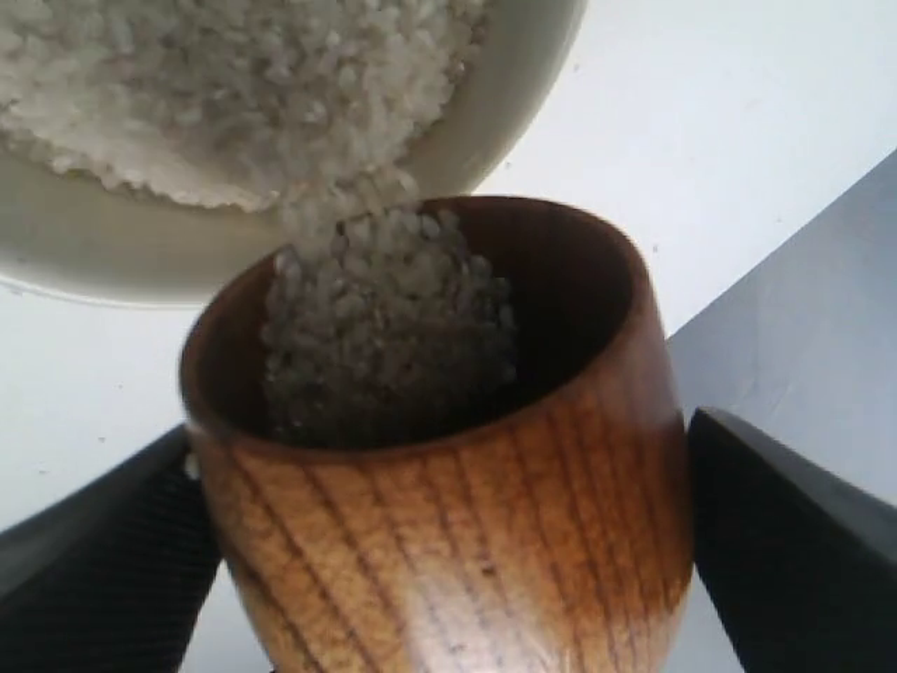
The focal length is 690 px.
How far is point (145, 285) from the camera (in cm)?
14.2
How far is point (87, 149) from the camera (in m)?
0.14
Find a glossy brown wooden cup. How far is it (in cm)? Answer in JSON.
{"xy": [464, 519], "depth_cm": 7.5}
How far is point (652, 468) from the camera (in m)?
0.09
